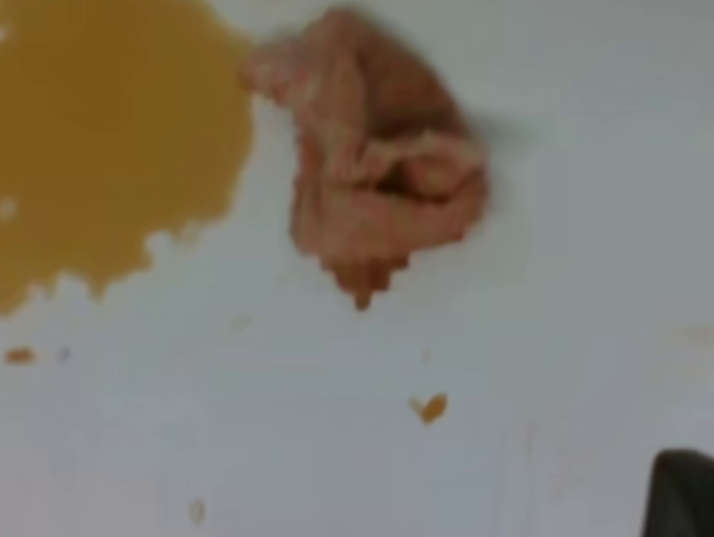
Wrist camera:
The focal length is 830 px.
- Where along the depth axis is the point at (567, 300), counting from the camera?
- ~315 mm
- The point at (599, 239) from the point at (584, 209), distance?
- ~13 mm
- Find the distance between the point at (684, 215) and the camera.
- ~313 mm
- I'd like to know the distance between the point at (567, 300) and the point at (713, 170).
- ~71 mm
